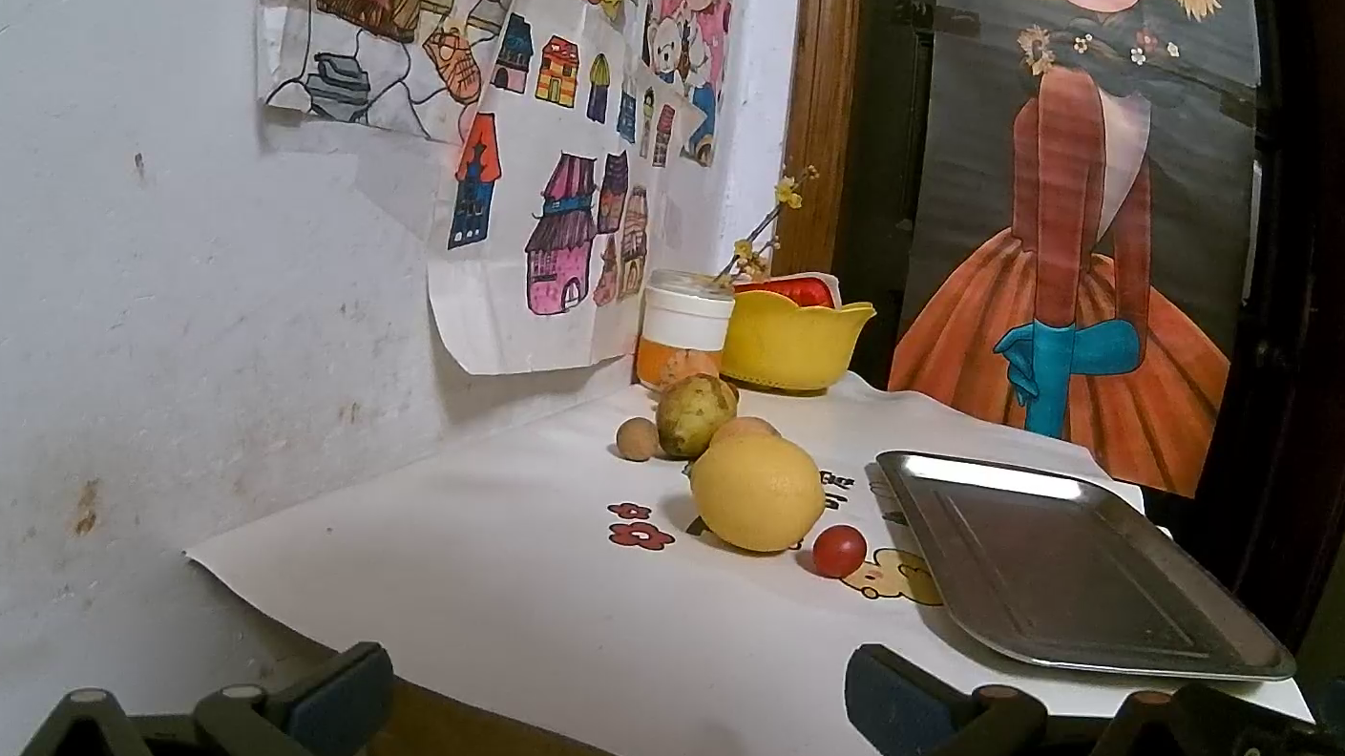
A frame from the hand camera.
Would the round yellow lemon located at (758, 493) be too wide to fit between fingers spread 4 cm apart?
Answer: yes
When the round yellow lemon is moved to the white cloth located at (695, 658), is the motion up or down in the image?
Answer: down
Would a robot that picked up the white cloth located at (695, 658) and carried it to the yellow plastic bowl located at (780, 343) need to move it farther from the camera or closer to the camera?
Answer: farther
Would carrying the yellow plastic bowl located at (780, 343) to the round yellow lemon move it farther from the camera or closer to the camera?
Answer: closer
Which vertical direction in the frame gets the yellow plastic bowl located at (780, 343) over to the round yellow lemon?
Answer: down
